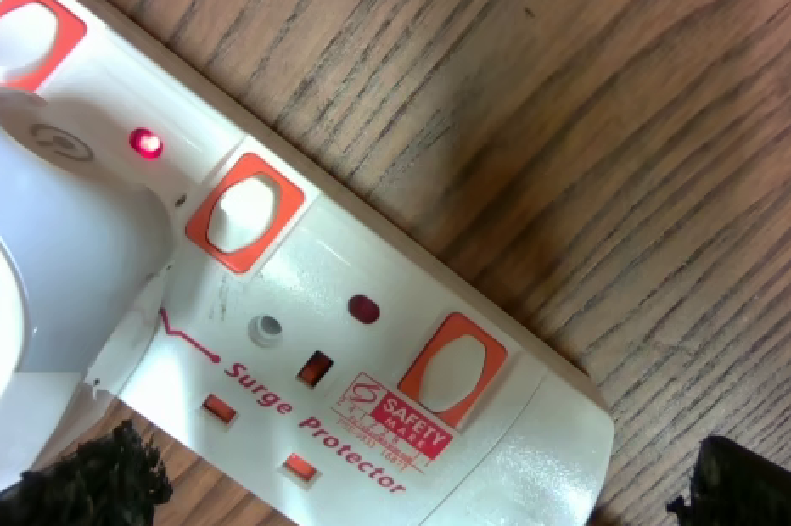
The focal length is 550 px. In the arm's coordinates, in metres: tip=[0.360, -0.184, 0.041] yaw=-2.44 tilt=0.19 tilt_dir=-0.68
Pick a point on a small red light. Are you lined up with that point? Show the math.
Small red light: pixel (148, 145)
Where the gripper would land: (431, 397)
Error right in the picture ≈ -0.058 m
Error up in the picture ≈ 0.053 m
Picture right, in the arm's axes = (cos(yaw), sin(yaw)) = (cos(-2.44), sin(-2.44)) = (-0.764, -0.645)
Picture up, in the arm's axes = (-sin(yaw), cos(yaw)) = (0.645, -0.764)
Move = error right · picture right + error up · picture up = -0.058 · (-0.764, -0.645) + 0.053 · (0.645, -0.764) = (0.078, -0.003) m
New position = tip + move = (0.360, -0.184) + (0.078, -0.003) = (0.438, -0.187) m
Length of the move = √(0.078² + (-0.003)²) = 0.078 m
Lined up (within 0.02 m)? 0.078 ≥ 0.02, so no
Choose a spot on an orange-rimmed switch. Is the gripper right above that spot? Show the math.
Orange-rimmed switch: pixel (460, 358)
Where the gripper would land: (431, 397)
Error right in the picture ≈ 0.006 m
Error up in the picture ≈ 0.008 m
Picture right, in the arm's axes = (cos(yaw), sin(yaw)) = (cos(-2.44), sin(-2.44)) = (-0.764, -0.645)
Picture up, in the arm's axes = (-sin(yaw), cos(yaw)) = (0.645, -0.764)
Move = error right · picture right + error up · picture up = 0.006 · (-0.764, -0.645) + 0.008 · (0.645, -0.764) = (0.001, -0.010) m
New position = tip + move = (0.360, -0.184) + (0.001, -0.010) = (0.361, -0.194) m
Length of the move = √(0.001² + (-0.010)²) = 0.010 m
Lined up (within 0.02 m)? 0.010 < 0.02, so yes
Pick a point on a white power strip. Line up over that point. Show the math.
White power strip: pixel (336, 372)
Where the gripper would land: (431, 397)
Error right in the picture ≈ -0.021 m
Error up in the picture ≈ 0.005 m
Picture right, in the arm's axes = (cos(yaw), sin(yaw)) = (cos(-2.44), sin(-2.44)) = (-0.764, -0.645)
Picture up, in the arm's axes = (-sin(yaw), cos(yaw)) = (0.645, -0.764)
Move = error right · picture right + error up · picture up = -0.021 · (-0.764, -0.645) + 0.005 · (0.645, -0.764) = (0.019, 0.010) m
New position = tip + move = (0.360, -0.184) + (0.019, 0.010) = (0.379, -0.174) m
Length of the move = √(0.019² + 0.010²) = 0.021 m
Lined up before moving (within 0.02 m)? 0.021 ≥ 0.02, so no
